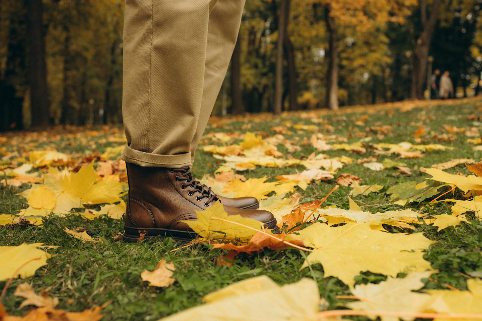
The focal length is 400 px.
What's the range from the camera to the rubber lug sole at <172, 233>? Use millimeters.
It's roughly 761 millimeters from the lens.
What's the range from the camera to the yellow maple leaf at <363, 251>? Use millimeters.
It's roughly 613 millimeters from the lens.
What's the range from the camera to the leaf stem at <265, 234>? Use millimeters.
It's roughly 643 millimeters from the lens.
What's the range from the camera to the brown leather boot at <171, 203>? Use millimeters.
It's roughly 766 millimeters from the lens.
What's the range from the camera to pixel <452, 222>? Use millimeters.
It's roughly 711 millimeters from the lens.
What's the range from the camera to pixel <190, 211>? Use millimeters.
It's roughly 767 millimeters from the lens.
